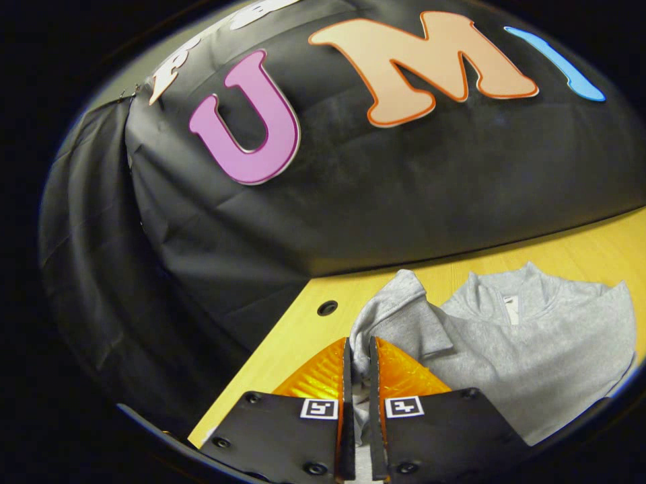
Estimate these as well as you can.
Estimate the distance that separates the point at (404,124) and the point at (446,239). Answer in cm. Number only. 25.8
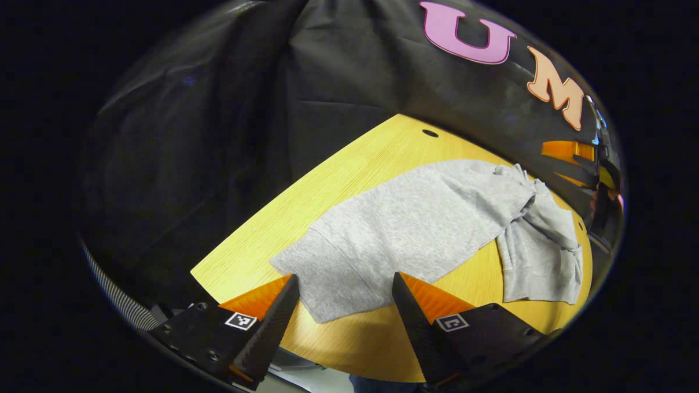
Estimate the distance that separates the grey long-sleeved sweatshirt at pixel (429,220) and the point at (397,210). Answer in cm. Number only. 4.4
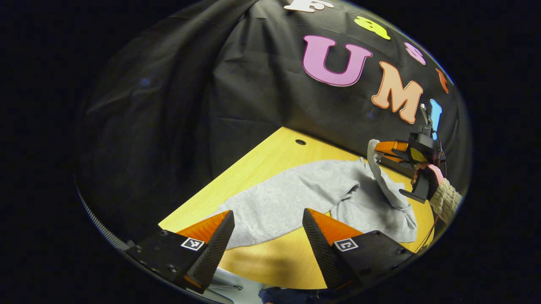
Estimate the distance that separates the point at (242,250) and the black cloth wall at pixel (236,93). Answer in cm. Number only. 70.5
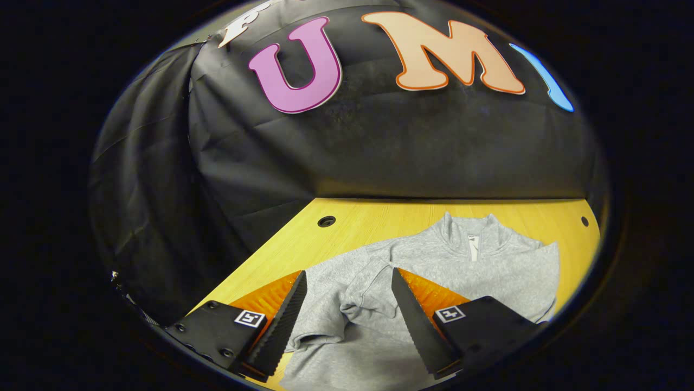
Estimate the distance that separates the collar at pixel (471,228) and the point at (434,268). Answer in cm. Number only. 13.9
